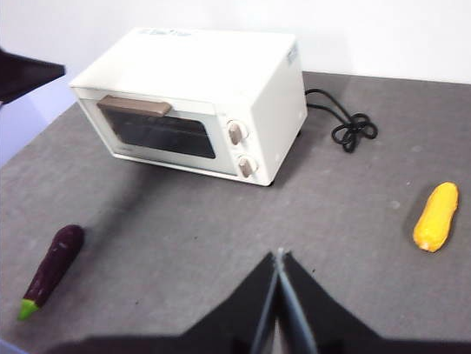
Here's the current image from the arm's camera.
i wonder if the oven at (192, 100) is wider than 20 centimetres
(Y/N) Y.
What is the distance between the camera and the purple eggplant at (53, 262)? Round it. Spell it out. Sixty-four centimetres.
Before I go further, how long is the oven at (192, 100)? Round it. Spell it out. Forty-three centimetres.
